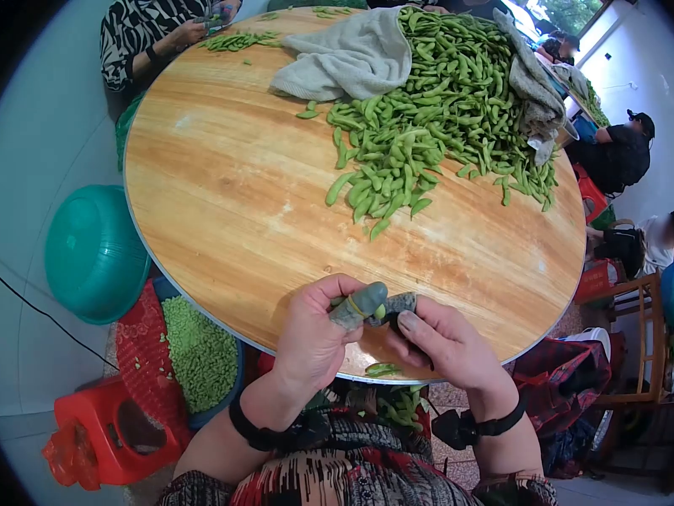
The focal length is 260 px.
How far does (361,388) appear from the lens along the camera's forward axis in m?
0.491

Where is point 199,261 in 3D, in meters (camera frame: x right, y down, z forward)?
(-0.167, 0.008, 0.283)

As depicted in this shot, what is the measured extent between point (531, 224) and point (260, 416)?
520mm

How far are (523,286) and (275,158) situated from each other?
0.434 m

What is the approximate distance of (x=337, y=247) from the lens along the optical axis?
12.29 inches

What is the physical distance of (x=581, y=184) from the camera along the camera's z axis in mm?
1077

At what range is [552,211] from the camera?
41.4cm

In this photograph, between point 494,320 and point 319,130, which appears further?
point 319,130

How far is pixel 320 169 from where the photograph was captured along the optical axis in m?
0.348

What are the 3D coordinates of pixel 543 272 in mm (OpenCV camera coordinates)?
(371, 27, 355)

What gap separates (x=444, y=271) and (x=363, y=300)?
0.173 m

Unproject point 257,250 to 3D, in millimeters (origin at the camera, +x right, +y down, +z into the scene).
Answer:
(-94, -4, 298)

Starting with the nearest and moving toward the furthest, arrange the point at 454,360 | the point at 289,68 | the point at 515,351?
the point at 454,360 < the point at 515,351 < the point at 289,68

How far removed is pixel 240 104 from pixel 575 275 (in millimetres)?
733

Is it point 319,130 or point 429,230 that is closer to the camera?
point 429,230

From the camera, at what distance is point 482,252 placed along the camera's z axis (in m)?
0.345

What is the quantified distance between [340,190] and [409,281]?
149mm

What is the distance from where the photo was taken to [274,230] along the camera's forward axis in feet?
1.016

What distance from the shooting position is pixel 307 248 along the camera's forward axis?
0.307 m

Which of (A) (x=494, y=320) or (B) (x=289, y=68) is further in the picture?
(B) (x=289, y=68)

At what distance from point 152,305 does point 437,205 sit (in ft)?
2.487

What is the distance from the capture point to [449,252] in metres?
0.334

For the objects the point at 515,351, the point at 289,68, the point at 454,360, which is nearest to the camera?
the point at 454,360
